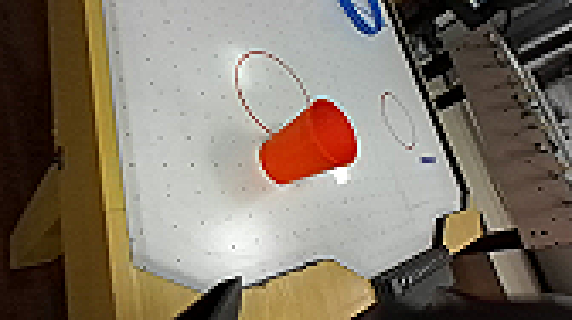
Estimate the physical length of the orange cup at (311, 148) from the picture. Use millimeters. 100mm.
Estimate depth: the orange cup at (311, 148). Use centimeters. 27.9cm.
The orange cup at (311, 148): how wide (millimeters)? 55mm.
